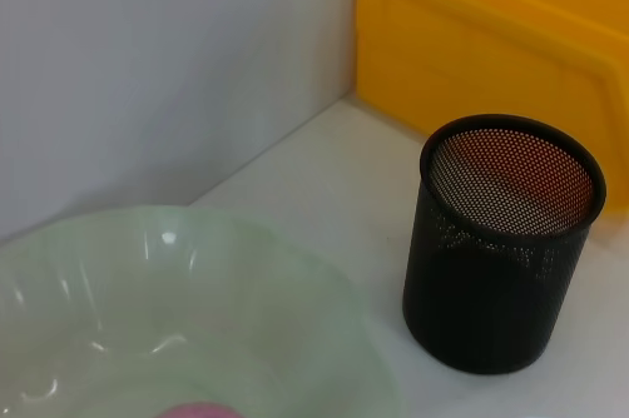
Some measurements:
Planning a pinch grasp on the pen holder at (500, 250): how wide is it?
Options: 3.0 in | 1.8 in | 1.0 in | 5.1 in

3.0 in

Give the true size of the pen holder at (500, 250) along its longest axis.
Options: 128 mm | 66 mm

128 mm

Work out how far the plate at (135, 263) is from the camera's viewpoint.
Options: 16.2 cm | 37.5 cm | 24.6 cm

37.5 cm

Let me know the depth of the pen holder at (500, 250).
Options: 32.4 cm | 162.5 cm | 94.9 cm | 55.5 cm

32.4 cm

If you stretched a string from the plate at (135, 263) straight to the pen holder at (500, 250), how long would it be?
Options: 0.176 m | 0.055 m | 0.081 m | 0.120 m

0.176 m

